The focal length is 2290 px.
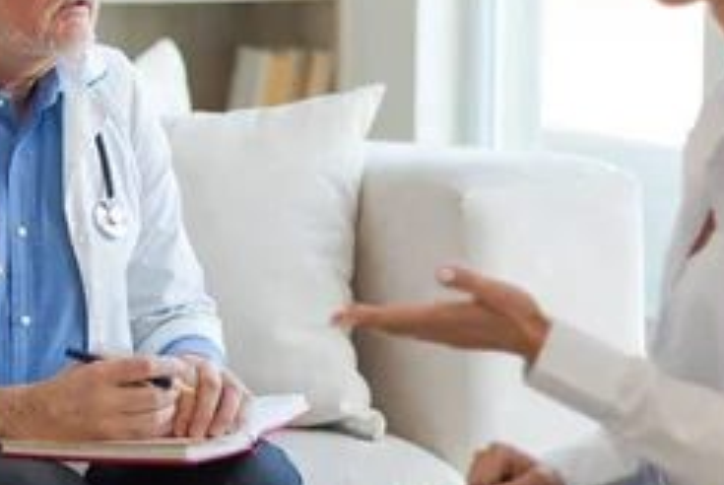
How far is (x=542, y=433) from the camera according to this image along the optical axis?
308 cm

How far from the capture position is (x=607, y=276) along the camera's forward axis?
10.3 feet

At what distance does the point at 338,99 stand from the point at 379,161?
0.34ft

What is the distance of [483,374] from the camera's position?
3006 mm

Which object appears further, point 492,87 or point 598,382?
point 492,87

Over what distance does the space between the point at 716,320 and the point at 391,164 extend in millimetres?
1297

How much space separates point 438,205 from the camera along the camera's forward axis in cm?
305

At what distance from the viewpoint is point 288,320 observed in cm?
304

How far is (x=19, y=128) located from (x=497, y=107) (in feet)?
7.24

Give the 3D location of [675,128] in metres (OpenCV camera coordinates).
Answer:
(0.55, -0.20, 4.09)

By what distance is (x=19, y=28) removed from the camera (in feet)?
8.14

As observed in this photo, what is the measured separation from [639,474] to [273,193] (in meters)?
1.08

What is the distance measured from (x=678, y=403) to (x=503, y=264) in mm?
1179

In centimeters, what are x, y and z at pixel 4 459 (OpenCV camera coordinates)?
(-36, 22, 232)

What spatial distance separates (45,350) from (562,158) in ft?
3.11

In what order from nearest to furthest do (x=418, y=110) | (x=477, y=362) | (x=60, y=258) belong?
(x=60, y=258) < (x=477, y=362) < (x=418, y=110)

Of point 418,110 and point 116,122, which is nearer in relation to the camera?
point 116,122

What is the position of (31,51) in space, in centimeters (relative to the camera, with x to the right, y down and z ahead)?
(-36, -21, 250)

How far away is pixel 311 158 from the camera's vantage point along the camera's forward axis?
3.14 metres

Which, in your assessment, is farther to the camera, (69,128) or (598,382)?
(69,128)

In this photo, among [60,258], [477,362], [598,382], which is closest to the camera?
[598,382]

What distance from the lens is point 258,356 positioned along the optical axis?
3021mm

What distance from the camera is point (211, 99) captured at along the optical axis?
5.21 metres
